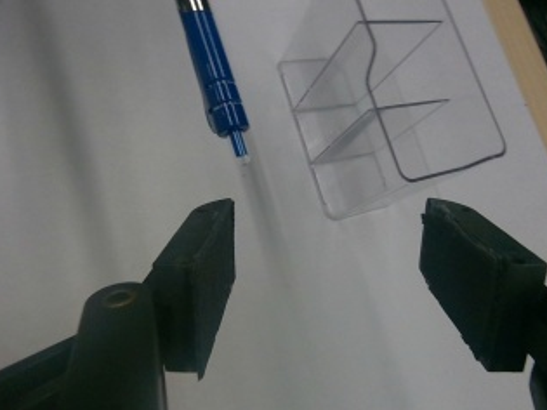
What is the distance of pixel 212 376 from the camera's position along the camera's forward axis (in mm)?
213

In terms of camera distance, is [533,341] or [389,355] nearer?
[533,341]

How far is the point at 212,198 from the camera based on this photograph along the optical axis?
24.3cm

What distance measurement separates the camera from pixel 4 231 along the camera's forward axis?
0.20 meters

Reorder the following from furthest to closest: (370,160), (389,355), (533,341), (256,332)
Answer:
(389,355) > (256,332) > (370,160) > (533,341)

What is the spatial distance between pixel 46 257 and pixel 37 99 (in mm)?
95

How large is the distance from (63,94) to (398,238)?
24.3 centimetres

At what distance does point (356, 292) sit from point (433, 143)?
0.11 metres

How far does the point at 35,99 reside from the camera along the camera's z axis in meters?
0.23

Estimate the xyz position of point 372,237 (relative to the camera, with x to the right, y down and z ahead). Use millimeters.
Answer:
(72, 23, 270)

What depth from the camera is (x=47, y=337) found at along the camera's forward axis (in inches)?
7.69

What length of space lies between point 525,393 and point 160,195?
29.9 cm

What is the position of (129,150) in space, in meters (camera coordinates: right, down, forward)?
(-0.088, -0.034, 0.236)

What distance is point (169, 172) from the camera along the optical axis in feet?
0.79

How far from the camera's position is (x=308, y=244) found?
9.99 inches

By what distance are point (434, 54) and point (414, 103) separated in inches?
1.15

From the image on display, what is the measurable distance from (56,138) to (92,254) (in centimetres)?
7.2

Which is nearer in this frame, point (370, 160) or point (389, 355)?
point (370, 160)

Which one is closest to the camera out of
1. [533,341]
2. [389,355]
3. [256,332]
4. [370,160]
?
[533,341]

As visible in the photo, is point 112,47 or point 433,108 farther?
point 112,47

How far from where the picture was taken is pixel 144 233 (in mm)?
224

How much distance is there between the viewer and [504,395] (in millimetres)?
265

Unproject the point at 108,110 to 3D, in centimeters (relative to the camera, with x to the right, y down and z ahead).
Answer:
(-10.2, -5.9, 24.0)
